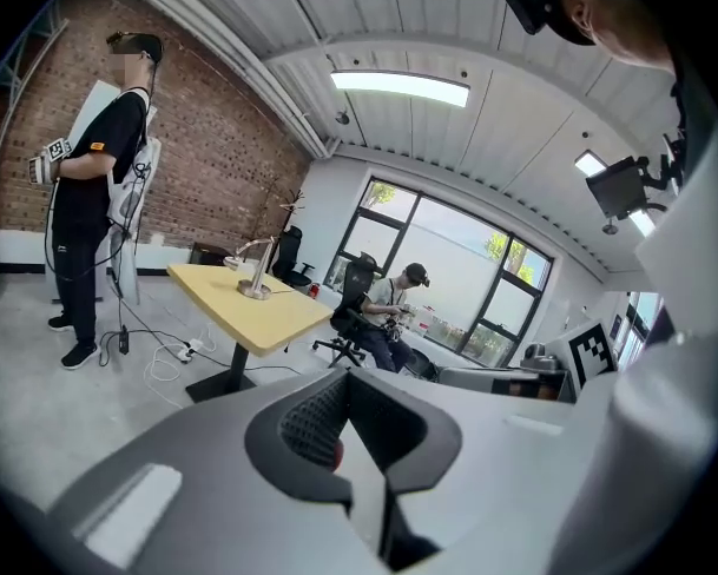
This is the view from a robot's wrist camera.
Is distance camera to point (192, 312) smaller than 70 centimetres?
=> no
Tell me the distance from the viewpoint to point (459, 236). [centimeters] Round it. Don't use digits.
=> two hundred sixty-six centimetres
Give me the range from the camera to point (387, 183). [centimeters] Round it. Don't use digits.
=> two hundred eighty-eight centimetres
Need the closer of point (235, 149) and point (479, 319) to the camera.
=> point (235, 149)
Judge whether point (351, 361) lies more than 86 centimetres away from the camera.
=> yes
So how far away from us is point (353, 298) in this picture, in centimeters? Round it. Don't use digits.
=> one hundred seventy-nine centimetres
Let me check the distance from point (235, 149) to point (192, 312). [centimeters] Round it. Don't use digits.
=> two hundred centimetres
